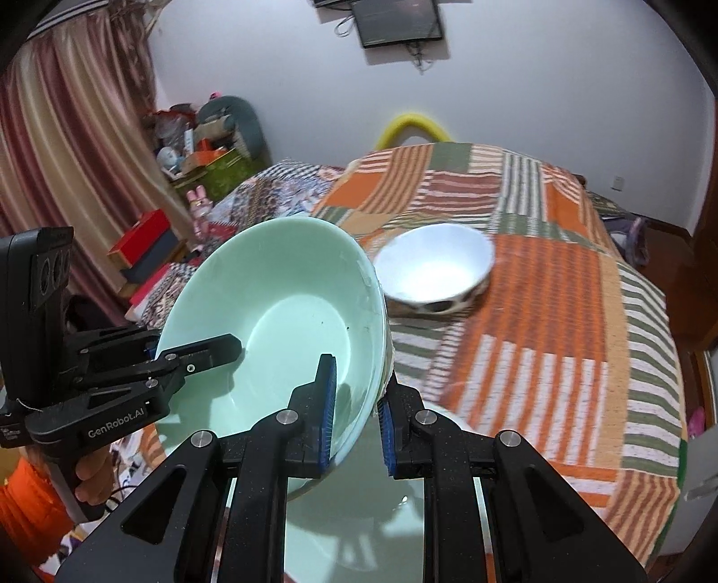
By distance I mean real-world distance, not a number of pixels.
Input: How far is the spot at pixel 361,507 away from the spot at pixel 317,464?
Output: About 17.6 cm.
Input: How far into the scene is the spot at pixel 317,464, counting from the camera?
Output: About 6.6 cm.
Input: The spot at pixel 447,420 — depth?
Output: About 7.7 cm.
